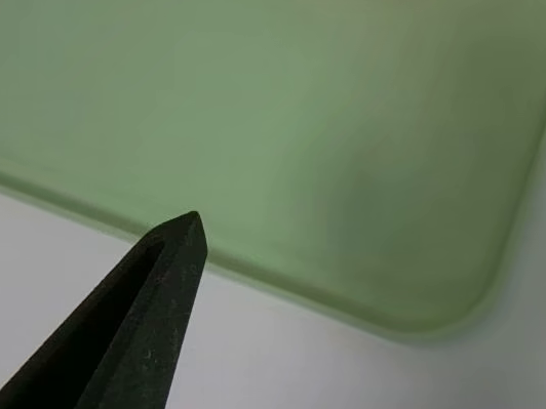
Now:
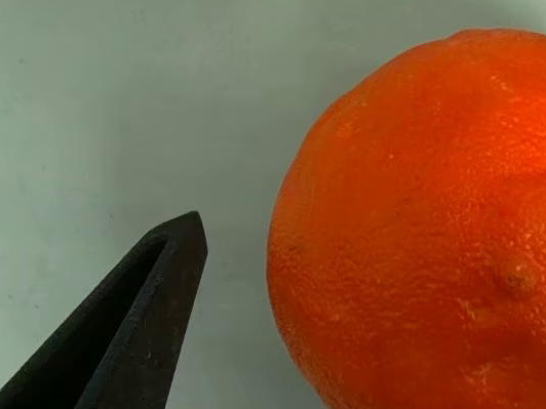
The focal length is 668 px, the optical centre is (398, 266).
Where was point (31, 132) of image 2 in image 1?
out of view
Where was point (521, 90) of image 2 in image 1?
out of view
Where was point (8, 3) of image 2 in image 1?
out of view
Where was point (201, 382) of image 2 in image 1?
out of view
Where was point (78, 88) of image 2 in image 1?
out of view
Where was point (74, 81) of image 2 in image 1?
out of view
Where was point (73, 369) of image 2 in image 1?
on the gripper
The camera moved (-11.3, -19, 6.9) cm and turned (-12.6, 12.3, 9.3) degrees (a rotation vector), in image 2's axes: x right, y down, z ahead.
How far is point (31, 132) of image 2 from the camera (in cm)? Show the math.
Same point in image 1: out of view, so can't triangulate
Estimated depth: about 15.8 cm
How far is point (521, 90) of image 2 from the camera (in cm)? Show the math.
Same point in image 1: out of view, so can't triangulate
Estimated depth: about 8.2 cm
